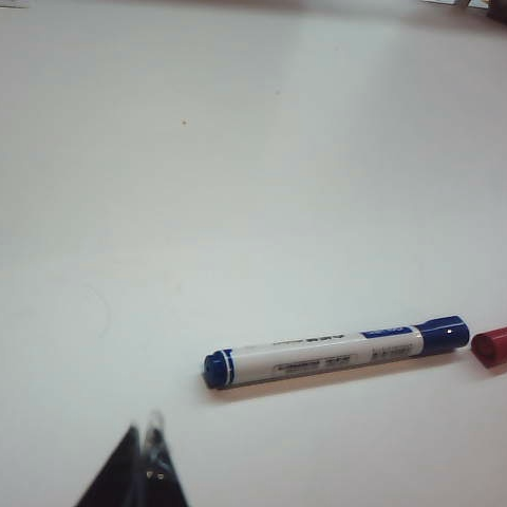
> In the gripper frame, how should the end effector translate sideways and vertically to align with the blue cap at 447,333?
13.9cm right; 7.5cm down
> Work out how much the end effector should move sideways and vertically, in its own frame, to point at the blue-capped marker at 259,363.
3.9cm right; 6.4cm down
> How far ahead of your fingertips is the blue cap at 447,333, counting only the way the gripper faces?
approx. 13.3cm
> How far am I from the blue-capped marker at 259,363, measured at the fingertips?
approx. 12.1cm
